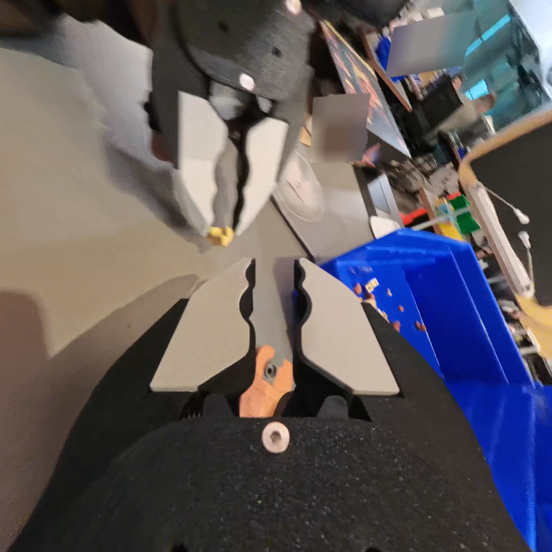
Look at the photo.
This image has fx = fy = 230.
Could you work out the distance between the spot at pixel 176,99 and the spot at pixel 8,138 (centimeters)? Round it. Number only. 12
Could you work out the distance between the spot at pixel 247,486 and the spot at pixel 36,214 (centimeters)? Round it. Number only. 19
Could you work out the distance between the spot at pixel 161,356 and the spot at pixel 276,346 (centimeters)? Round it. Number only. 17
